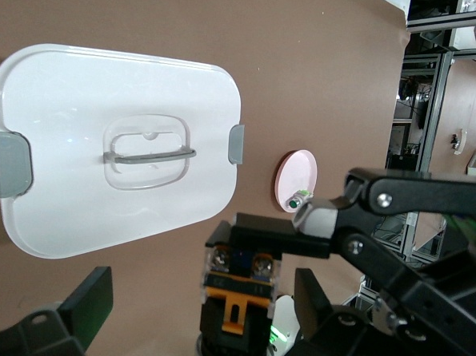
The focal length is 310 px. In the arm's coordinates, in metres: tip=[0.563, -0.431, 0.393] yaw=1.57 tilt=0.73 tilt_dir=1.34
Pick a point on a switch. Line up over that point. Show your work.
Switch: at (240, 296)
Where the gripper would land: (203, 284)
Error right in the picture ≈ 0.010 m
Error up in the picture ≈ -0.002 m
Picture right, in the arm's axes = (cos(yaw), sin(yaw)) = (cos(1.57), sin(1.57)) = (0.001, 1.000)
Picture up, in the arm's axes = (-sin(yaw), cos(yaw)) = (-1.000, 0.001)
Move = error right × picture right + error up × picture up = 0.010 × (0.001, 1.000) + (-0.002) × (-1.000, 0.001) = (0.002, 0.010) m
Target = tip + move = (0.563, -0.431) + (0.002, 0.010) = (0.565, -0.421) m
Length of the move = √(0.002² + 0.010²) = 0.010 m
Lined up before the move (within 0.02 m)? 0.010 < 0.02, so yes
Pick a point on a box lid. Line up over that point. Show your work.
Box lid: at (117, 149)
Where the gripper would land: (203, 284)
Error right in the picture ≈ 0.060 m, ignoring height (the point only appears left of the landing spot because of the viewpoint)
Error up in the picture ≈ 0.034 m
Picture right, in the arm's axes = (cos(yaw), sin(yaw)) = (cos(1.57), sin(1.57)) = (0.001, 1.000)
Picture up, in the arm's axes = (-sin(yaw), cos(yaw)) = (-1.000, 0.001)
Move = error right × picture right + error up × picture up = 0.060 × (0.001, 1.000) + 0.034 × (-1.000, 0.001) = (-0.034, 0.060) m
Target = tip + move = (0.563, -0.431) + (-0.034, 0.060) = (0.529, -0.371) m
Length of the move = √((-0.034)² + 0.060²) = 0.069 m
Lined up before the move (within 0.02 m)? 0.069 ≥ 0.02, so no
